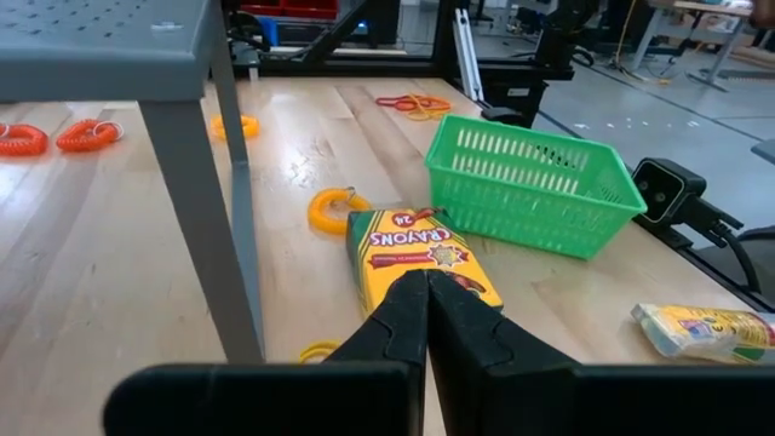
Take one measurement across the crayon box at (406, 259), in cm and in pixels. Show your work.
Real size ≈ 7.6 cm
Edge pixels: (352, 262), (474, 256)
Size in the image = √((474 − 352)² + (262 − 256)²) = 122 px
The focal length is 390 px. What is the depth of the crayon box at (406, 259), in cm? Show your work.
Depth = focal length × real size ÷ size in the image = 390 × 7.6 ÷ 122 = 24.3 cm
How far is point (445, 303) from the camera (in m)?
0.082
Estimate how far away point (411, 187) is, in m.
0.363
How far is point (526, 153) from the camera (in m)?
0.359
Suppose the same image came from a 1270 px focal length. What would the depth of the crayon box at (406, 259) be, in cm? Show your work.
Depth = focal length × real size ÷ size in the image = 1270 × 7.6 ÷ 122 = 79.1 cm
